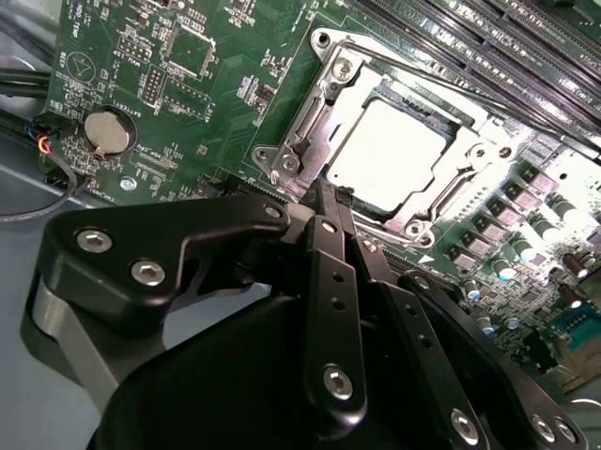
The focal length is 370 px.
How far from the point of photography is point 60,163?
0.536 feet

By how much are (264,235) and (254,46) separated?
8.6 cm

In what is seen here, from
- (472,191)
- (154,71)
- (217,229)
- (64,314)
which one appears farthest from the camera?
(472,191)

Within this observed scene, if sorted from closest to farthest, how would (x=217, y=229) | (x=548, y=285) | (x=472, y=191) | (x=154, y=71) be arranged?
(x=217, y=229) → (x=154, y=71) → (x=472, y=191) → (x=548, y=285)

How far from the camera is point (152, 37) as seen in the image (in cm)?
14.9

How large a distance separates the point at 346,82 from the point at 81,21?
109 millimetres

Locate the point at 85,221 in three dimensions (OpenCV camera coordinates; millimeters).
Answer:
(-43, 0, 75)

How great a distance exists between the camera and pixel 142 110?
6.50 inches

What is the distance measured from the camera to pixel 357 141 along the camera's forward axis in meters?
0.16

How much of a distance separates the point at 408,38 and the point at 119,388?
0.14m

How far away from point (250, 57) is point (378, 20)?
5.2 centimetres

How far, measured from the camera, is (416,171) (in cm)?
16.5

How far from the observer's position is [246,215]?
4.08 inches

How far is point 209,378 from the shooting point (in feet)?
0.21

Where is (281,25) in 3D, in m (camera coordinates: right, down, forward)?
(-0.007, -0.077, 0.144)

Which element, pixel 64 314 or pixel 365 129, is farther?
pixel 365 129

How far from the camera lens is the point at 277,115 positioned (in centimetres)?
16.3

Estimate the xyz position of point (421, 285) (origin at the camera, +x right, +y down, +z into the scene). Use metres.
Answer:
(0.038, 0.020, 0.117)

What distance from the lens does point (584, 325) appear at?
0.681 feet

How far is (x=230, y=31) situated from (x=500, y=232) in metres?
0.15

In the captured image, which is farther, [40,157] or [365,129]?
[40,157]

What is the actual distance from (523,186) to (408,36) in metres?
0.09

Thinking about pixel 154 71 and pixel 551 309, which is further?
pixel 551 309
